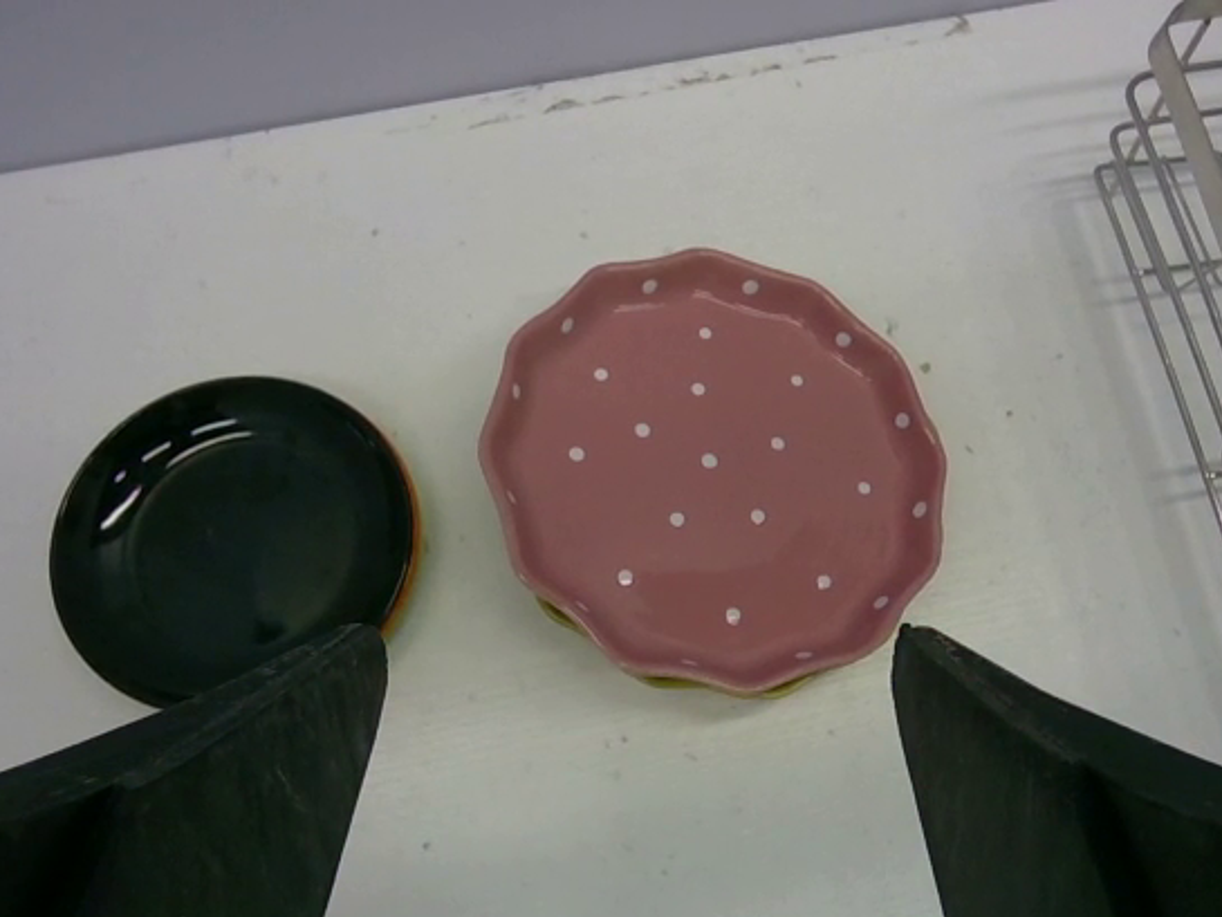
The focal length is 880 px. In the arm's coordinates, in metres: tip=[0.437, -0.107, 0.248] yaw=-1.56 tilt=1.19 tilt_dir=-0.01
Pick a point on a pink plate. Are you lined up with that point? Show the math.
Pink plate: at (714, 467)
Spot straight below the gripper: (633, 754)
Gap right in the picture ~ 0.032 m
Gap up in the picture ~ 0.112 m
Picture right, in the arm's axes = (cos(yaw), sin(yaw)) = (cos(-1.56), sin(-1.56)) = (0.011, -1.000)
Picture up, in the arm's axes = (-sin(yaw), cos(yaw)) = (1.000, 0.011)
Move = gap right * picture right + gap up * picture up = 0.032 * (0.011, -1.000) + 0.112 * (1.000, 0.011) = (0.112, -0.031) m
New position = tip + move = (0.437, -0.107) + (0.112, -0.031) = (0.549, -0.138) m
Distance to move = sqrt(0.112**2 + (-0.031)**2) = 0.116 m
Lined up (within 0.02 m)? 0.116 >= 0.02, so no
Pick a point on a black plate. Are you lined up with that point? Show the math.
Black plate: at (227, 534)
Spot straight below the gripper: (633, 754)
Gap right in the picture ~ -0.178 m
Gap up in the picture ~ 0.092 m
Picture right, in the arm's axes = (cos(yaw), sin(yaw)) = (cos(-1.56), sin(-1.56)) = (0.011, -1.000)
Picture up, in the arm's axes = (-sin(yaw), cos(yaw)) = (1.000, 0.011)
Move = gap right * picture right + gap up * picture up = -0.178 * (0.011, -1.000) + 0.092 * (1.000, 0.011) = (0.090, 0.179) m
New position = tip + move = (0.437, -0.107) + (0.090, 0.179) = (0.527, 0.072) m
Distance to move = sqrt(0.090**2 + 0.179**2) = 0.200 m
Lined up (within 0.02 m)? 0.200 >= 0.02, so no
